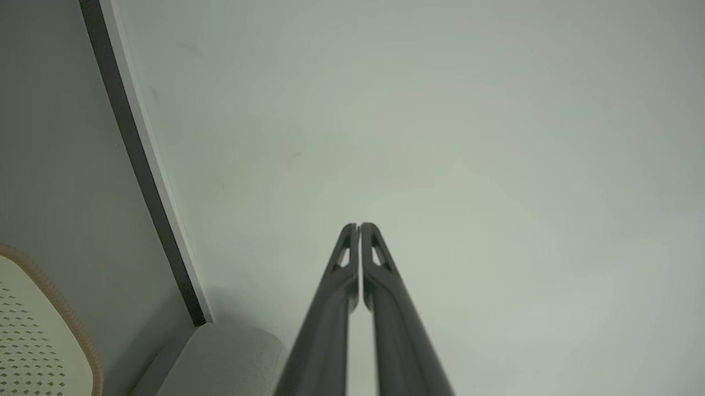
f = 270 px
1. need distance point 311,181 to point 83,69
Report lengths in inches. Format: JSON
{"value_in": 18.9}
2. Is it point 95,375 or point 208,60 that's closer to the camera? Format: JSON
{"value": "point 95,375"}
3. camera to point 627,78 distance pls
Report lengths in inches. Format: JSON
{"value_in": 20.1}
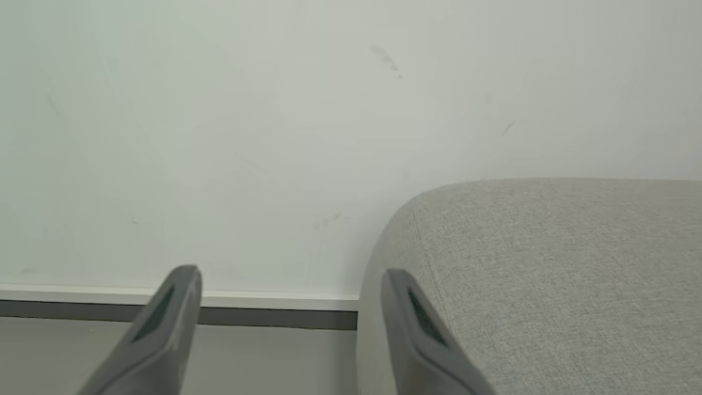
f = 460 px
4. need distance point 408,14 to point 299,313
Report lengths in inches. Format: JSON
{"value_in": 18.4}
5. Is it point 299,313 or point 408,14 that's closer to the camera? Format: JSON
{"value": "point 408,14"}
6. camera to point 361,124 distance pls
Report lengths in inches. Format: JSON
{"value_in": 24.2}
